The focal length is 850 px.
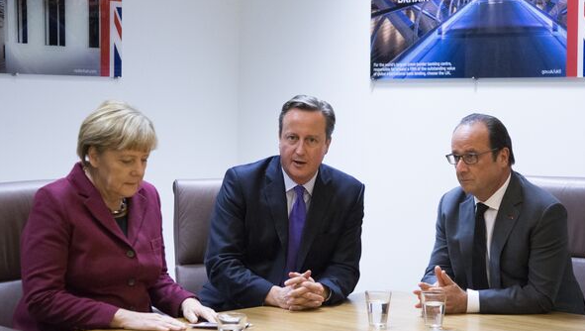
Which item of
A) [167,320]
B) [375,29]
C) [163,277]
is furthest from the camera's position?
[375,29]

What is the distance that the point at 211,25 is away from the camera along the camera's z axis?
5.80 metres

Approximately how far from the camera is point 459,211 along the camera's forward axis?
3.44m

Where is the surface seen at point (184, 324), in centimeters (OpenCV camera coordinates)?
(-35, 51, 274)

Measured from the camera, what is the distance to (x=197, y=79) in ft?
18.8

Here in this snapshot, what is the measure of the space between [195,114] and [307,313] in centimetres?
296

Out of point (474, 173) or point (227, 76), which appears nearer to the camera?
point (474, 173)

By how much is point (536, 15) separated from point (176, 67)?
7.62 feet

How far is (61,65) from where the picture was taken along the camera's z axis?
494cm

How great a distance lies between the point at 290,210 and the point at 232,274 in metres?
0.37

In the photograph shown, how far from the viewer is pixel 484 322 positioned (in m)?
2.84

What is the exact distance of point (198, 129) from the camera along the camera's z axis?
575 cm

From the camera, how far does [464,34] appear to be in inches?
188

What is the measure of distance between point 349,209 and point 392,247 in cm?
168

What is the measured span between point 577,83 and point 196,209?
2068 mm

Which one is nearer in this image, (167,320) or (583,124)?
(167,320)

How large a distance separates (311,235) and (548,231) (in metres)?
0.92

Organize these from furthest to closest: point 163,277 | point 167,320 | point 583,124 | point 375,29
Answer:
point 375,29
point 583,124
point 163,277
point 167,320

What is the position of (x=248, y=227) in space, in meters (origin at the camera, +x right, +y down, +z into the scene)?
(-0.18, 0.25, 3.49)

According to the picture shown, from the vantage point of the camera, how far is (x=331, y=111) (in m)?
3.61

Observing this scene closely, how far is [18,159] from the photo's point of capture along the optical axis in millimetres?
4764

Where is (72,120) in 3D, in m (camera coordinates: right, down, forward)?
(-1.29, -0.26, 5.00)

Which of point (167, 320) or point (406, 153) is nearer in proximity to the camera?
point (167, 320)
